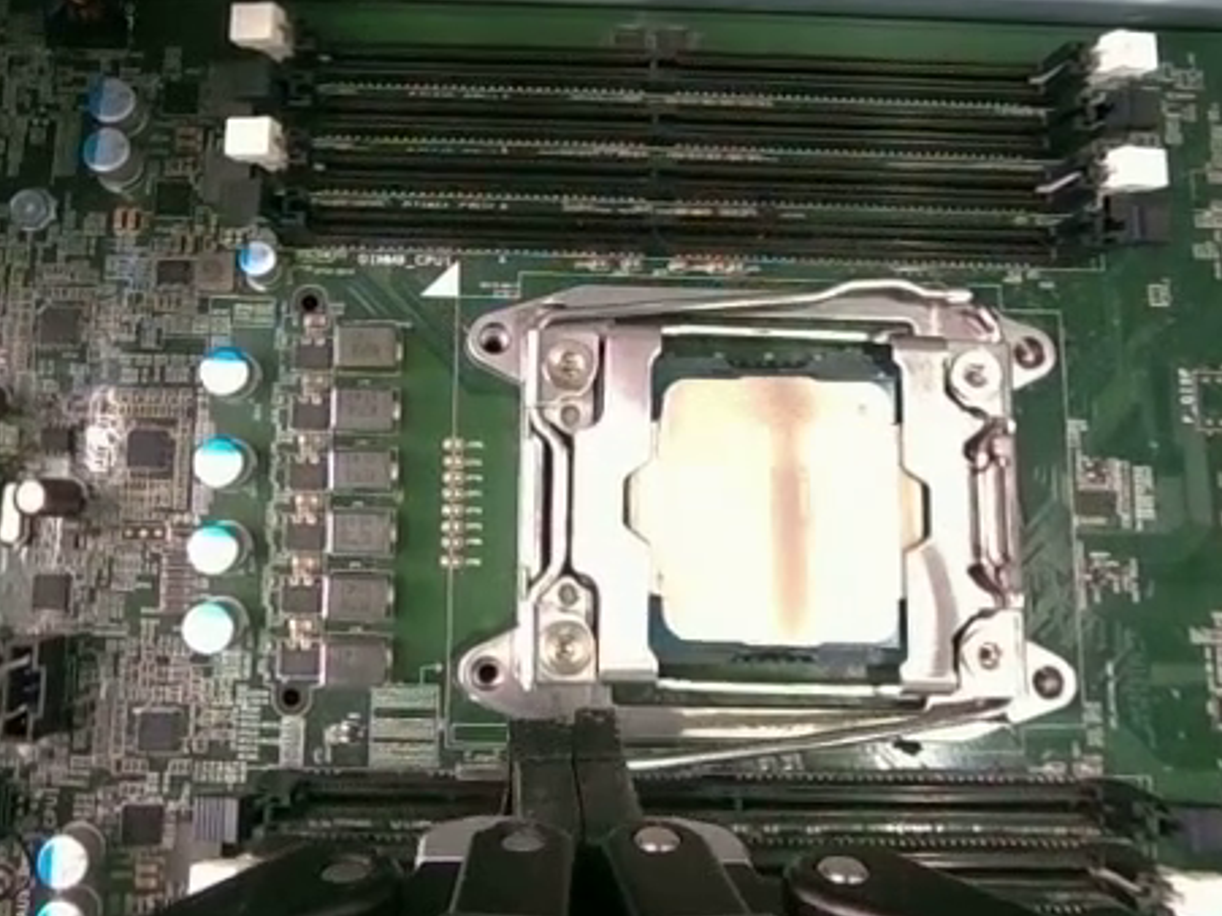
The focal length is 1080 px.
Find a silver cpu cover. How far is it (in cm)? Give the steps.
Position in the image: (768, 478)
Edges: (520, 521), (1018, 507)
Size in pixels = √((1018 - 520)² + (521 - 507)²) = 498 px
True size ≈ 8.3 cm
Distance from the camera = focal length · true size / size in pixels = 1080 · 8.3 / 498 = 18.0 cm
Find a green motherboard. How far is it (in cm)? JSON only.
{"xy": [1196, 437], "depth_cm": 18.7}
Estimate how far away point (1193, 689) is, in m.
0.180
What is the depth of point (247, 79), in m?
0.173
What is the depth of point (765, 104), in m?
0.192
